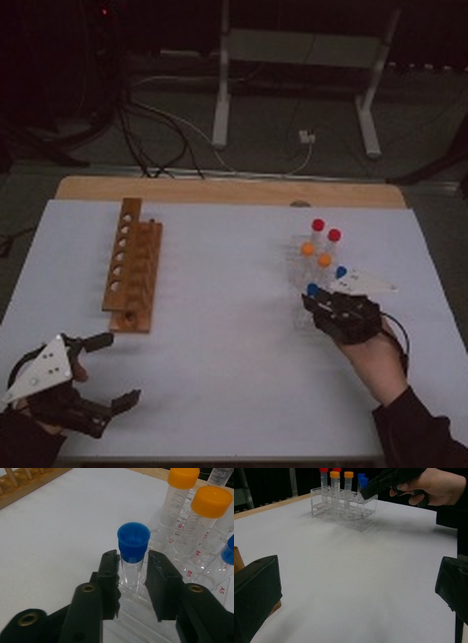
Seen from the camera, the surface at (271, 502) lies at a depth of 2.342 m.
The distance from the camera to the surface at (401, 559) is 0.302 m.
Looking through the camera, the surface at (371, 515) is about 0.483 m away.
